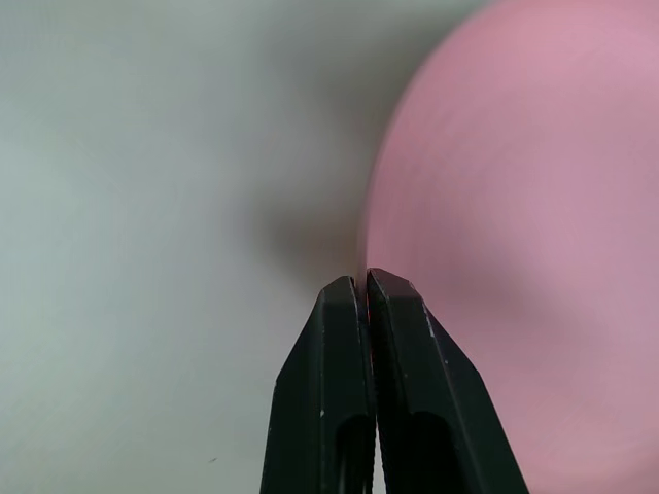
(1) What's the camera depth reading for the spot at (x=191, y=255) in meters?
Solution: Its depth is about 0.150m.
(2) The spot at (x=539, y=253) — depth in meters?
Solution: Its depth is about 0.132m.
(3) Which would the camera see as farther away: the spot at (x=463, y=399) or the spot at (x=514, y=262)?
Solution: The spot at (x=514, y=262) is further.
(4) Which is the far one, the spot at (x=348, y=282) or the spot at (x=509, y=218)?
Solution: The spot at (x=509, y=218) is the more distant one.
